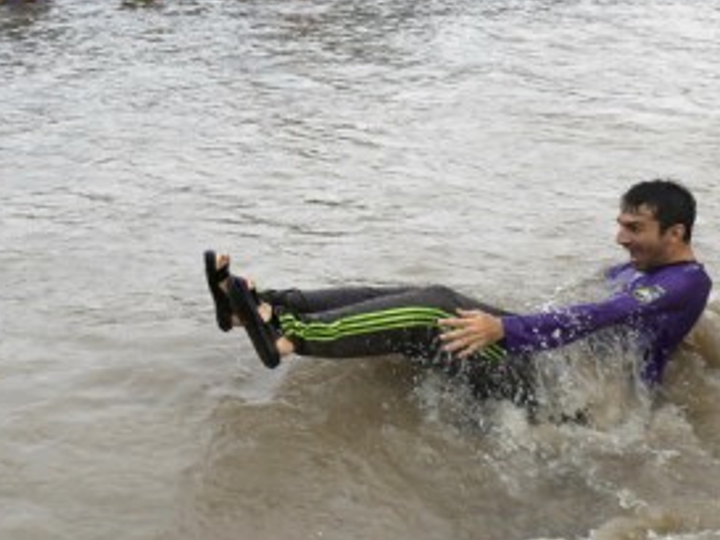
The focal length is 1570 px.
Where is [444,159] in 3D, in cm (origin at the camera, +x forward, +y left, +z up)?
(965, -52, 68)

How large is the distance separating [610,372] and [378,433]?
829mm

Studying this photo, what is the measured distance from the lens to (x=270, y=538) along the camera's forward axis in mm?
4537

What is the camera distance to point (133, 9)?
18.5 m

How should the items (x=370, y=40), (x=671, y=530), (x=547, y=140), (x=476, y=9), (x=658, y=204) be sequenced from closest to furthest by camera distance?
(x=671, y=530)
(x=658, y=204)
(x=547, y=140)
(x=370, y=40)
(x=476, y=9)

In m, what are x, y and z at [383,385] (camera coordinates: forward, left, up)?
(5.60, -0.09, -0.41)

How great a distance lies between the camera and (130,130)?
1066 centimetres

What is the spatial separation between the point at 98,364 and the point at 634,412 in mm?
2022

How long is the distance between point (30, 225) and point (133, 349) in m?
2.13

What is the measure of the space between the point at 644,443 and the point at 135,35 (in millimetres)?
11553

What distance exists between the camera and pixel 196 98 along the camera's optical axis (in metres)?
12.0

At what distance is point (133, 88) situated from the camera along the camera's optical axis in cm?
1243

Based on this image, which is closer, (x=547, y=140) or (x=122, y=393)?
(x=122, y=393)

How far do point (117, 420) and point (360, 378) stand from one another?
2.89ft

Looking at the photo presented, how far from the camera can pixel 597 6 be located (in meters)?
18.7

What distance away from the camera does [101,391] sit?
569 cm

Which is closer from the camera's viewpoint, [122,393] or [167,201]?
[122,393]

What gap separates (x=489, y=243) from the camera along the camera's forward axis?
7631mm

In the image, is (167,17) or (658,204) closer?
(658,204)

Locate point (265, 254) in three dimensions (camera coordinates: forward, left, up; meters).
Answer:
(7.46, 0.45, 0.08)

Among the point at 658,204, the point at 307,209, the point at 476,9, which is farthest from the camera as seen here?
the point at 476,9

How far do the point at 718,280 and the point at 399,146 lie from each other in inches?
137

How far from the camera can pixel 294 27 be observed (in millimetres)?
16512
